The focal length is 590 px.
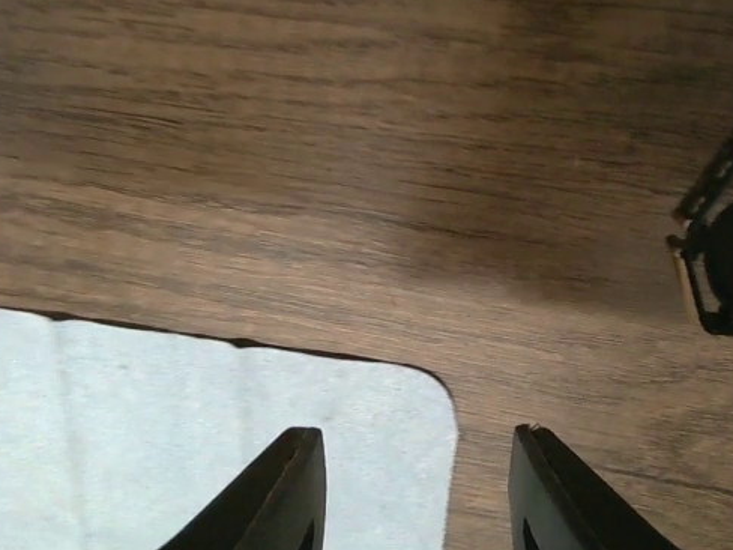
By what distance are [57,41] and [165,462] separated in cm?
10.4

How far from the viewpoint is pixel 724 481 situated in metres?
0.125

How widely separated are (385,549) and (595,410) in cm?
6.6

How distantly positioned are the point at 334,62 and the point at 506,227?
4.7 cm

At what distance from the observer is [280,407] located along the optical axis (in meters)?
0.144

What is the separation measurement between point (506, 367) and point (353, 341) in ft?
0.113

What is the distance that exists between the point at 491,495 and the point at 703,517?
4.8 centimetres

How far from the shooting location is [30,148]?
13.5cm

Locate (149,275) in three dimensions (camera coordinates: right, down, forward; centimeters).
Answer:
(-5.0, 0.0, 14.0)

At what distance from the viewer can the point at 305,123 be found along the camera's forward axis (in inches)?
4.66

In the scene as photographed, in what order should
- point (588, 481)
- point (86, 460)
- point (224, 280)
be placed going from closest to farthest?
point (588, 481) → point (224, 280) → point (86, 460)

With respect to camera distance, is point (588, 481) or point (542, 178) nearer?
point (588, 481)

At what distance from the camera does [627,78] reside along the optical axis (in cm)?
10.2

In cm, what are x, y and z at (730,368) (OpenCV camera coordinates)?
(7.5, 1.9, 11.6)

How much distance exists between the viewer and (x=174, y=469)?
15.9 centimetres

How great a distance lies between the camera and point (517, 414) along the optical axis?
0.131m

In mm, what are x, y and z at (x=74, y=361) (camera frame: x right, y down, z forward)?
(-73, 22, 153)

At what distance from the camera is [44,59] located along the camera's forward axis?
4.97 inches

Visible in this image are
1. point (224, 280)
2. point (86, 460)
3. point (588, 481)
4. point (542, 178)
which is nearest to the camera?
point (588, 481)

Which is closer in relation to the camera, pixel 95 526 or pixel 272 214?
pixel 272 214

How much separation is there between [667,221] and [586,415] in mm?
46

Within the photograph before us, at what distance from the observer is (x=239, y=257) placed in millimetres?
132

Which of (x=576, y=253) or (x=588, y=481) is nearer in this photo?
(x=588, y=481)
